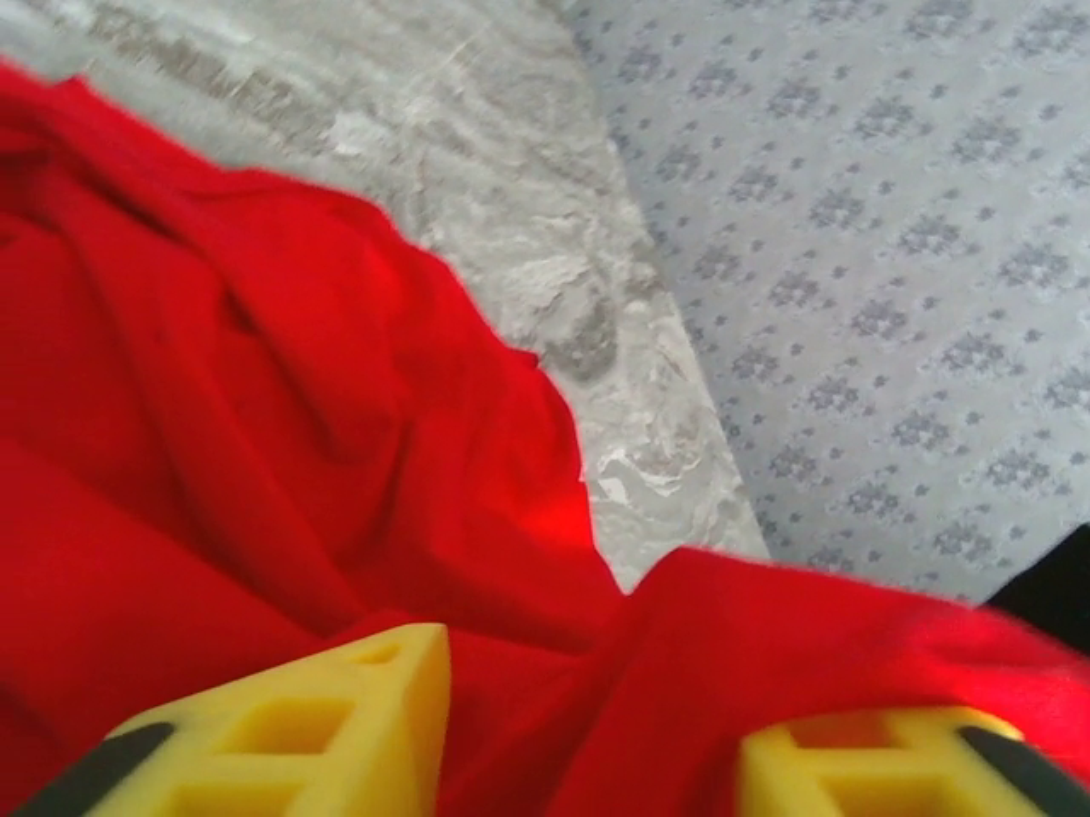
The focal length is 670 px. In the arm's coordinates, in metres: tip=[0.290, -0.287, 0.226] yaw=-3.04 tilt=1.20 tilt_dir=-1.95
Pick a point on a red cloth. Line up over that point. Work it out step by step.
Red cloth: pixel (278, 450)
Spot straight below the gripper: (63, 732)
Gap right in the image: about 0.029 m
Gap up in the image: about 0.099 m
Image right, in the arm's axes = (cos(yaw), sin(yaw)) = (cos(-3.04), sin(-3.04)) = (-0.995, -0.101)
Image up, in the arm's axes = (-sin(yaw), cos(yaw)) = (0.101, -0.995)
Move = gap right * image right + gap up * image up = 0.029 * (-0.995, -0.101) + 0.099 * (0.101, -0.995) = (-0.019, -0.101) m
New position = tip + move = (0.290, -0.287) + (-0.019, -0.101) = (0.271, -0.388) m
Distance to move = sqrt((-0.019)^2 + (-0.101)^2) = 0.103 m
Lined up before moving (within 0.02 m)? 0.103 >= 0.02, so no
